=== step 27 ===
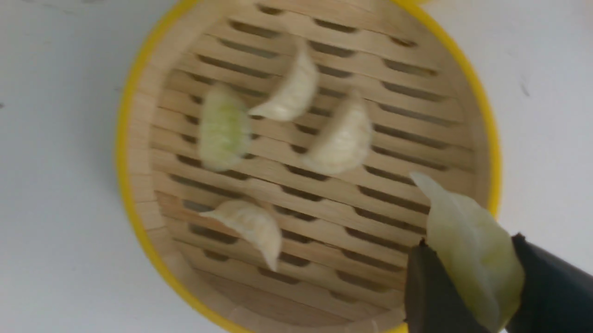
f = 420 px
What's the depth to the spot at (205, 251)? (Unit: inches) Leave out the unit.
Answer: 11.0
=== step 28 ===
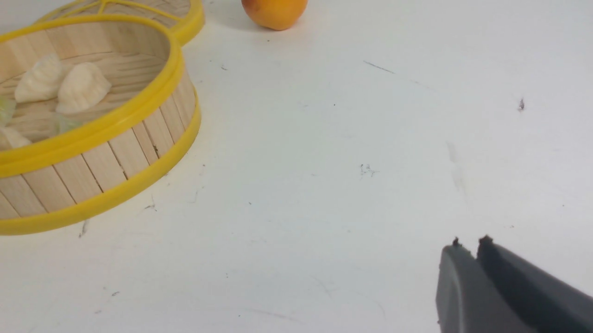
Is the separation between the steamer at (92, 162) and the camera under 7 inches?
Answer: No.
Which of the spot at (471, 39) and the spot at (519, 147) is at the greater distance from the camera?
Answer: spot at (471, 39)
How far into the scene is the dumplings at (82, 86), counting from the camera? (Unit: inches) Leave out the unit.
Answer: 14.0
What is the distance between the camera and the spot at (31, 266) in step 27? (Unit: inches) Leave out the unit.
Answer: 12.6
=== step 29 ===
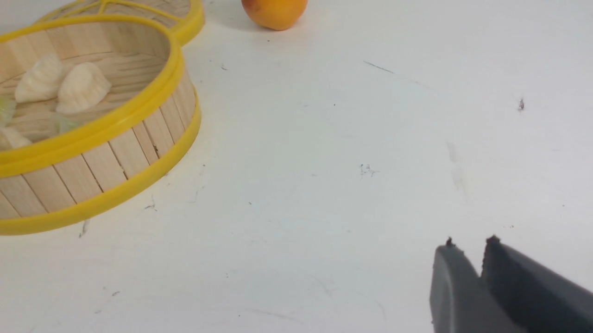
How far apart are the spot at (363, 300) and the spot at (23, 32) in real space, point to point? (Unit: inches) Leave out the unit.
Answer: 15.9
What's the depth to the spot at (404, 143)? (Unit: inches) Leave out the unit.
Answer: 13.2
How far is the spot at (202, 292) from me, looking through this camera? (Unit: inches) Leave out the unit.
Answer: 9.9
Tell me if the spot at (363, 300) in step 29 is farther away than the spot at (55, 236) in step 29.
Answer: No.
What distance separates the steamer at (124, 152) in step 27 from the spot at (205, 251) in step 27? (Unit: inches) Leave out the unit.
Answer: 3.2
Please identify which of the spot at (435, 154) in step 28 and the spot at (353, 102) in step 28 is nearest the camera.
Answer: spot at (435, 154) in step 28
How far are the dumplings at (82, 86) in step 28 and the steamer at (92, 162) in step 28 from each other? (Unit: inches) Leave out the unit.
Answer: 4.2
